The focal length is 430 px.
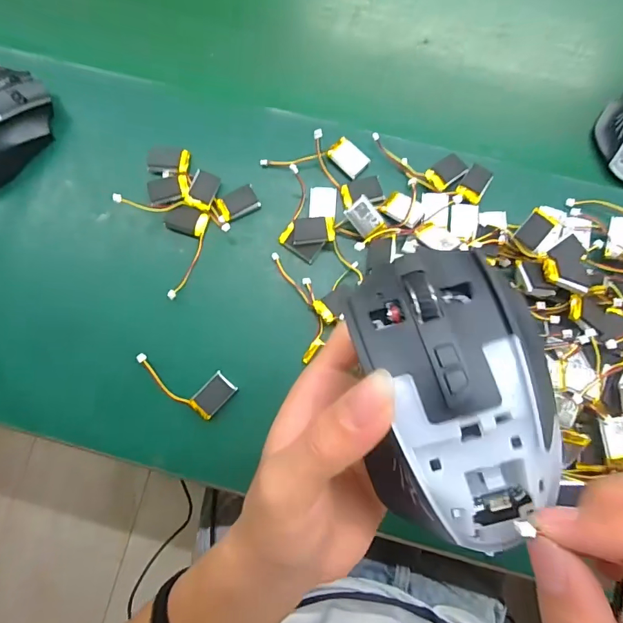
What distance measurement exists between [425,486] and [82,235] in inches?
12.64

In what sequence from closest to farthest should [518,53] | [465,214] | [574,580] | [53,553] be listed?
1. [574,580]
2. [465,214]
3. [518,53]
4. [53,553]

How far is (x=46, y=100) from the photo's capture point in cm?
35.1

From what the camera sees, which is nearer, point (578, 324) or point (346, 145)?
point (578, 324)

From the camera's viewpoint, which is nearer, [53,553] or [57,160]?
[57,160]

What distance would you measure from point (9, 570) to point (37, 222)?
1.104m

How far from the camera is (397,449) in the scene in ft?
0.474

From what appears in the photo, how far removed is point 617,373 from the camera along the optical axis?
287 millimetres

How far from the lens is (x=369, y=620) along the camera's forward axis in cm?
32.8

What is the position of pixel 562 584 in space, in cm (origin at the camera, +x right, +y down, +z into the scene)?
(8.3, 9.0, 14.0)

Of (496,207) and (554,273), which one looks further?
(496,207)

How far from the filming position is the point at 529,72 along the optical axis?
371 millimetres

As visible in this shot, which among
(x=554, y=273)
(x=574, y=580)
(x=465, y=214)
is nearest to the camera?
(x=574, y=580)

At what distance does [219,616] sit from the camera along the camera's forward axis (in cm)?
21.5

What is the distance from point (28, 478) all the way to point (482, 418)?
4.091 feet

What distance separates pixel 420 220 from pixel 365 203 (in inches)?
1.75

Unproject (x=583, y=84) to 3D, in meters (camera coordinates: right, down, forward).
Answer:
(0.228, -0.190, 0.357)

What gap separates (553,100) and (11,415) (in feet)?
1.654

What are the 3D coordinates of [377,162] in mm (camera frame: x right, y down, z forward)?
(54, -121, 346)

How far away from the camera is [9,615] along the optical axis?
1009 mm

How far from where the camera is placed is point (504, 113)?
0.389 metres

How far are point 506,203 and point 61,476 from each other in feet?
3.752

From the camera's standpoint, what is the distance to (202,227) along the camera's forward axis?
1.106 ft
